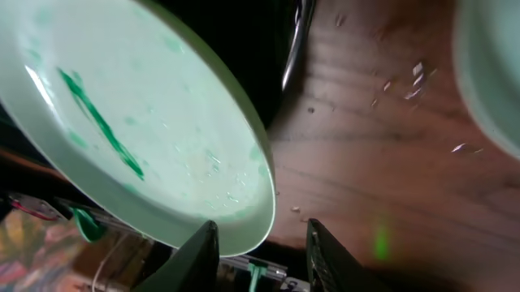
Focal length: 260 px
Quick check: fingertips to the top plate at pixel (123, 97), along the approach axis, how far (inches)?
3.1 in
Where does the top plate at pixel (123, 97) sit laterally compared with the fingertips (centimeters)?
Left 7.8 cm
